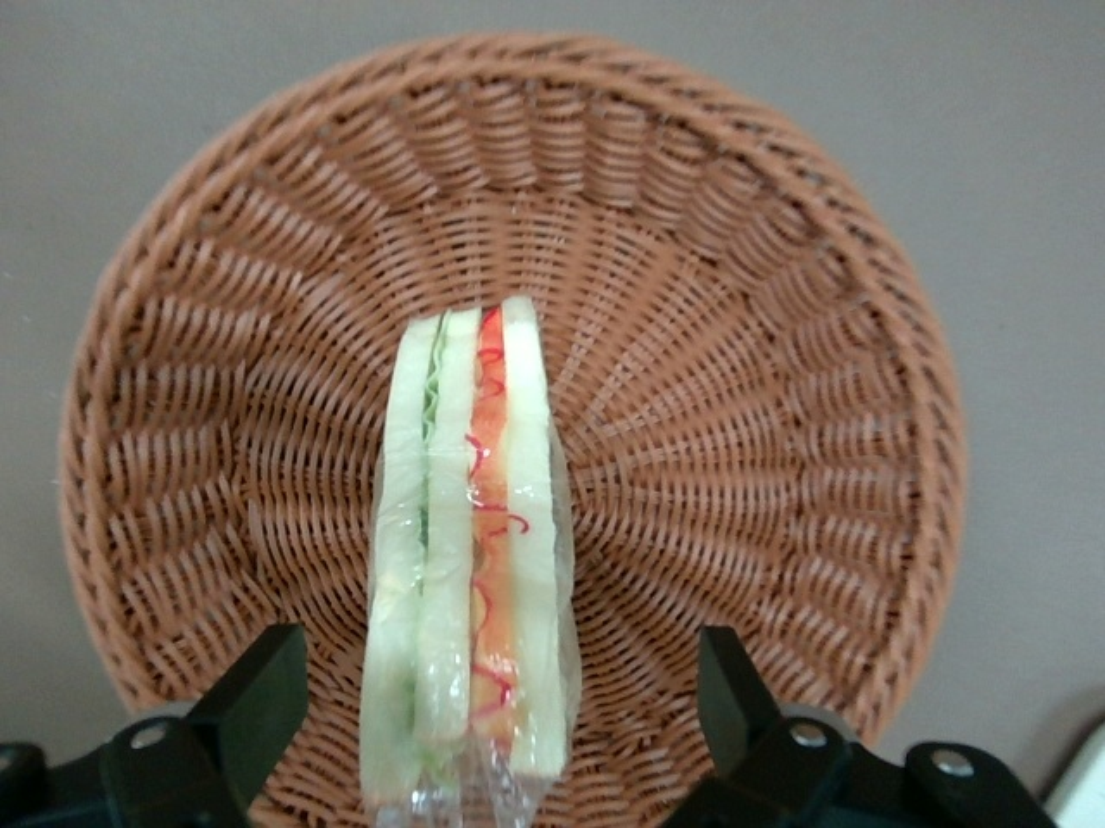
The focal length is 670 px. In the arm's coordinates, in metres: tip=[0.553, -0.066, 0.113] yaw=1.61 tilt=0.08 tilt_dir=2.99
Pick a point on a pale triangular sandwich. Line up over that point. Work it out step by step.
Pale triangular sandwich: at (472, 570)
Going straight down, the gripper lands at: (507, 637)
Offset right in the image ≈ -0.008 m
Offset up in the image ≈ 0.015 m
Image right, in the arm's axes = (cos(yaw), sin(yaw)) = (cos(1.61), sin(1.61)) = (-0.039, 0.999)
Image up, in the arm's axes = (-sin(yaw), cos(yaw)) = (-0.999, -0.039)
Move = offset right × image right + offset up × image up = -0.008 × (-0.039, 0.999) + 0.015 × (-0.999, -0.039) = (-0.015, -0.009) m
New position = tip + move = (0.553, -0.066) + (-0.015, -0.009) = (0.538, -0.075) m
Length of the move = √((-0.015)² + (-0.009)²) = 0.017 m
Lined up to begin with (within 0.02 m)? 0.017 < 0.02, so yes
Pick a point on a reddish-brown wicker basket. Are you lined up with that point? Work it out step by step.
Reddish-brown wicker basket: at (762, 416)
Going straight down, the gripper lands at: (507, 637)
Offset right in the image ≈ 0.093 m
Offset up in the image ≈ 0.045 m
Image right, in the arm's axes = (cos(yaw), sin(yaw)) = (cos(1.61), sin(1.61)) = (-0.039, 0.999)
Image up, in the arm's axes = (-sin(yaw), cos(yaw)) = (-0.999, -0.039)
Move = offset right × image right + offset up × image up = 0.093 × (-0.039, 0.999) + 0.045 × (-0.999, -0.039) = (-0.049, 0.091) m
New position = tip + move = (0.553, -0.066) + (-0.049, 0.091) = (0.504, 0.025) m
Length of the move = √((-0.049)² + 0.091²) = 0.103 m
Lined up (within 0.02 m)? 0.103 ≥ 0.02, so no
